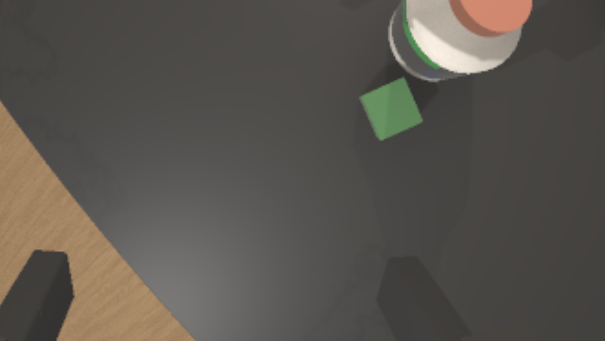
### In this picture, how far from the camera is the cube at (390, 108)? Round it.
approx. 9 in

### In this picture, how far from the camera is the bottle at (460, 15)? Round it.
approx. 6 in

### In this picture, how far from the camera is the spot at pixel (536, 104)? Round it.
approx. 10 in

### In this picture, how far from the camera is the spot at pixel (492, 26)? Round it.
approx. 5 in

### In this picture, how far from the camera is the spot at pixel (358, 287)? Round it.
approx. 11 in

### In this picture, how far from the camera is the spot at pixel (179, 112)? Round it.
approx. 10 in

